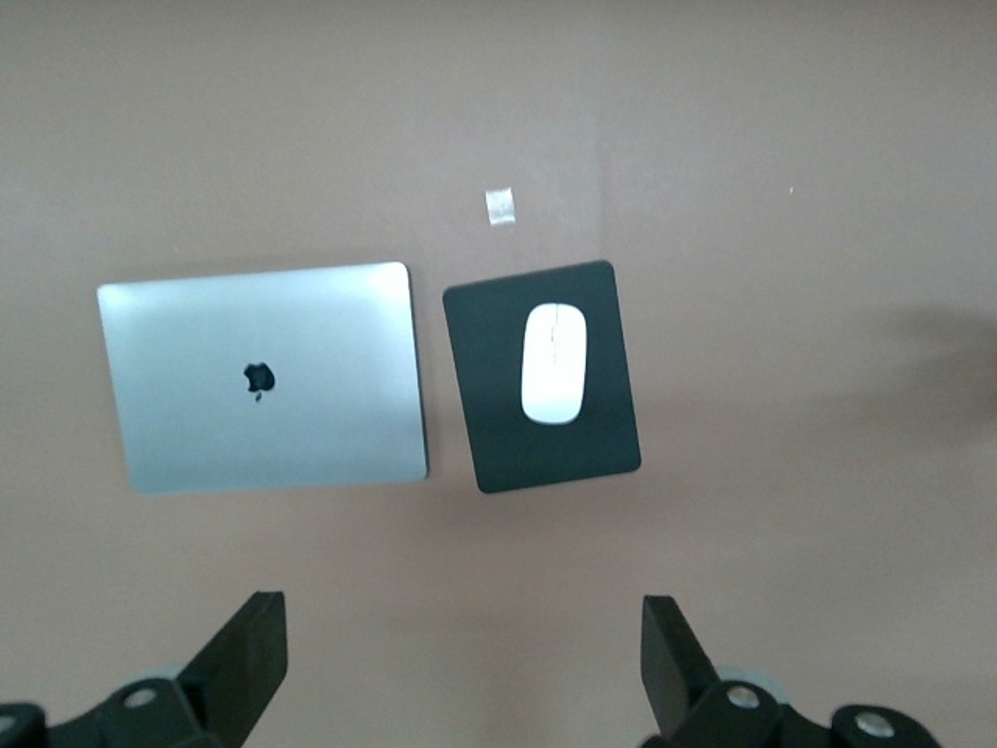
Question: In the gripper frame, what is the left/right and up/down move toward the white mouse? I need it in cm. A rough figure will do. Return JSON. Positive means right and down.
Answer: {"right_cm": 6, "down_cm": -7}

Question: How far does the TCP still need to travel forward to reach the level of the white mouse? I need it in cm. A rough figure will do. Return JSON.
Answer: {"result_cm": 41}

